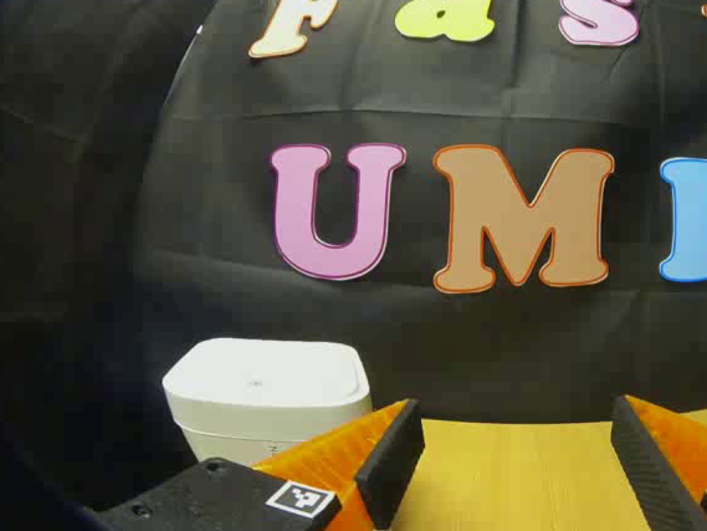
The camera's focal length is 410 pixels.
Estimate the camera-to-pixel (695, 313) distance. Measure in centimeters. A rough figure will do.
51 cm
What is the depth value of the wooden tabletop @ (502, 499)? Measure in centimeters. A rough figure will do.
46 cm
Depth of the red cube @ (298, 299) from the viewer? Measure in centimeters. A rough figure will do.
Can't see any red cube
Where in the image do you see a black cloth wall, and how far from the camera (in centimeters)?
(496, 350), 68 cm
